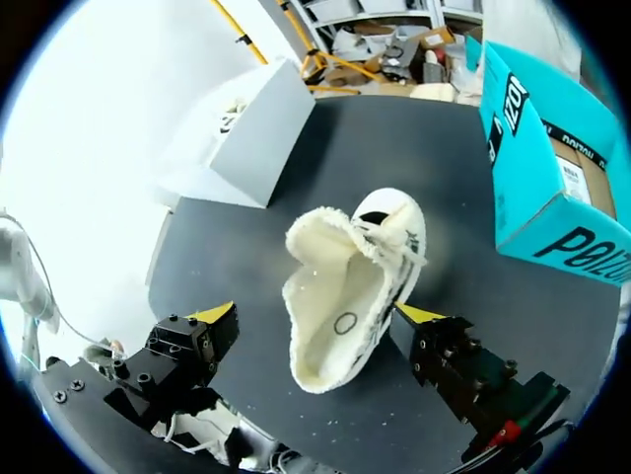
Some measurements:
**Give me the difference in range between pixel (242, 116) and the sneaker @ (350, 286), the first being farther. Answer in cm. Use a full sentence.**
Pixel (242, 116) sits deeper in the scene than the sneaker @ (350, 286), by 7.8 cm.

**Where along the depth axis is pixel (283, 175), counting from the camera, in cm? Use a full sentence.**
The camera sees pixel (283, 175) at a depth of 38.2 cm.

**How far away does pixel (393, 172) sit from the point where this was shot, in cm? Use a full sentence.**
In camera coordinates, pixel (393, 172) has a depth of 29.0 cm.

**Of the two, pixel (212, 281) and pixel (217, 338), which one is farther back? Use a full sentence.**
Between pixel (212, 281) and pixel (217, 338), the object deeper in the scene is pixel (212, 281).

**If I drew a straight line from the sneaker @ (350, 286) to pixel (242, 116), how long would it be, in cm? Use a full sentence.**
A string stretched from the sneaker @ (350, 286) to pixel (242, 116) would measure 28.8 cm.

